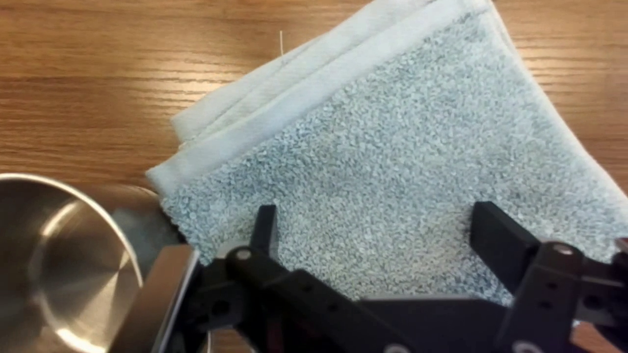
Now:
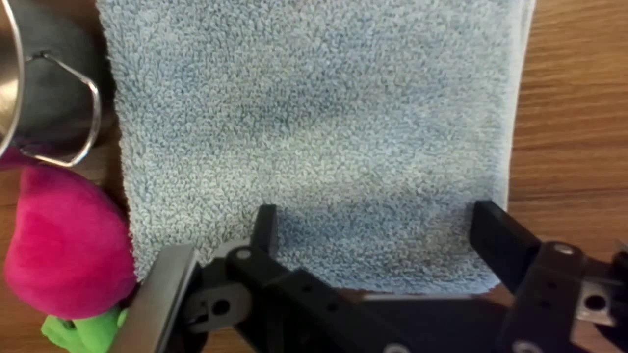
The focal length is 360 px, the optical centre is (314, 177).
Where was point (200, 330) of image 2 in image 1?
on the gripper
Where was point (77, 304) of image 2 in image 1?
out of view
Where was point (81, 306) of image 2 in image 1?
out of view
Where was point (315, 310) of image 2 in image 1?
on the gripper
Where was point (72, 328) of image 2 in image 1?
out of view
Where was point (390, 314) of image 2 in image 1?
on the gripper
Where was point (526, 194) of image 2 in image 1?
out of view
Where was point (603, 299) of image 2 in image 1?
on the gripper
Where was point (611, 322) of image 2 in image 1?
on the gripper
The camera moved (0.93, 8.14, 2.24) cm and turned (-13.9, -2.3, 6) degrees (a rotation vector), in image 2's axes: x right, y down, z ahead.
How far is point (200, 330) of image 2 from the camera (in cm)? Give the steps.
Same point in image 1: it moves with the camera, so can't triangulate
Depth ~ 11.0 cm
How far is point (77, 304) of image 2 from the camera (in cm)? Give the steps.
Same point in image 1: out of view, so can't triangulate
Depth ~ 16.5 cm
